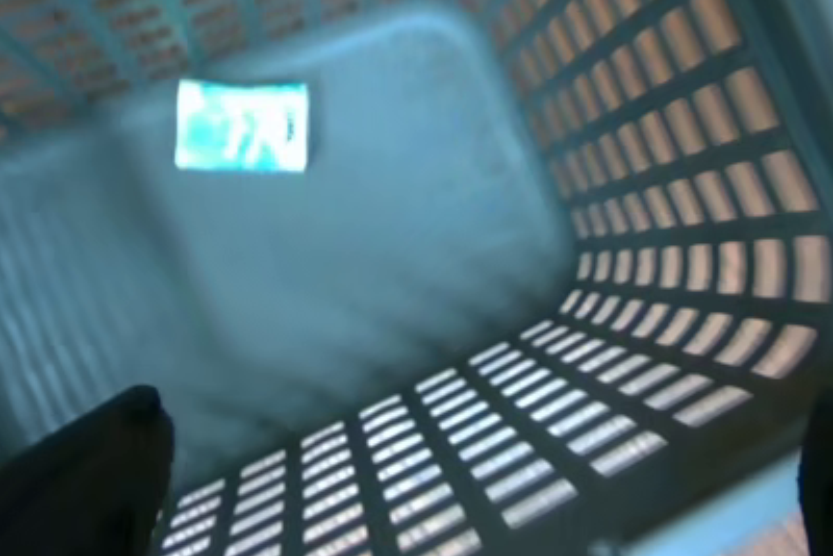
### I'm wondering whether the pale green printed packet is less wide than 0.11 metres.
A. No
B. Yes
B

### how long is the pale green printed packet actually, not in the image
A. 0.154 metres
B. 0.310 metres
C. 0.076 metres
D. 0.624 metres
C

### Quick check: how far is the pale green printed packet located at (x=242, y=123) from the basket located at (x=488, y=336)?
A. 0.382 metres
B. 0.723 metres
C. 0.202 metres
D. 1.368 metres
C

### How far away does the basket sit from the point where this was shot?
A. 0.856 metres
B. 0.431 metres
B

